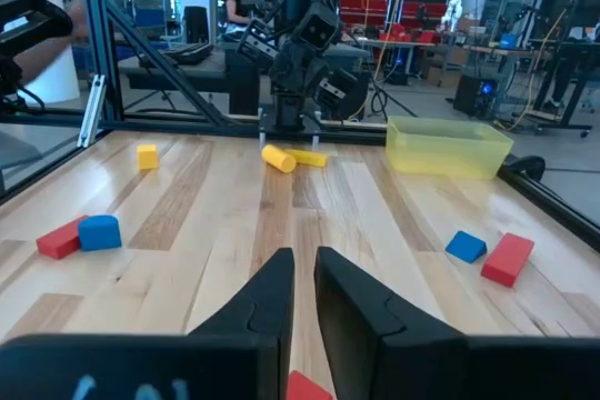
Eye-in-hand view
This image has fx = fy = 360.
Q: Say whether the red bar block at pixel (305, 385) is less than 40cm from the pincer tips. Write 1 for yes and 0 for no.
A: 1
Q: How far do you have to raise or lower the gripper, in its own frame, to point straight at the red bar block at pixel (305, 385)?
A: down: 14.5cm
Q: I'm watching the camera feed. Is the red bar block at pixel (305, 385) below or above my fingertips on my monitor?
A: below
